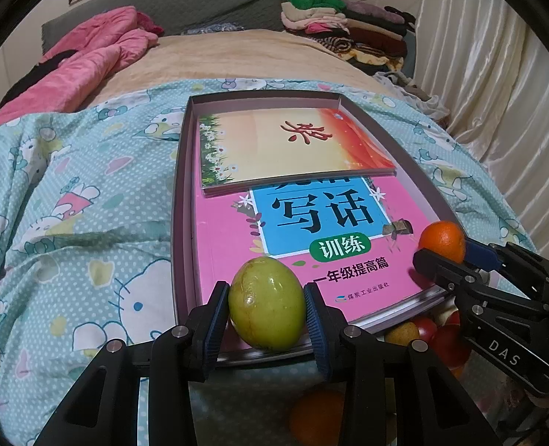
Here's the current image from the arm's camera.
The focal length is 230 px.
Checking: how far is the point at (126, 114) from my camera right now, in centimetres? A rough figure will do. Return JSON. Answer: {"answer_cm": 27}
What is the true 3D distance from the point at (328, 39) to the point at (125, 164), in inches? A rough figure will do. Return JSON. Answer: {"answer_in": 60}
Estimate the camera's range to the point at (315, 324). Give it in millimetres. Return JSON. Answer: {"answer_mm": 88}
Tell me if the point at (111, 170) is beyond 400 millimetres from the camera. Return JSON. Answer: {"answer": false}
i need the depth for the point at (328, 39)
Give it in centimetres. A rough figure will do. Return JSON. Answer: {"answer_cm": 108}
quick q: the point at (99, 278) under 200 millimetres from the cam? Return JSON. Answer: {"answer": true}
